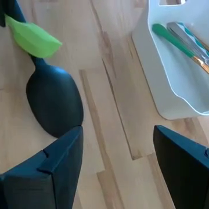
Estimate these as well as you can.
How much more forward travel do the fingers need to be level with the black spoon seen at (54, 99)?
14.0 cm
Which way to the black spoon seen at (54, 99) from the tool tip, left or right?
Left
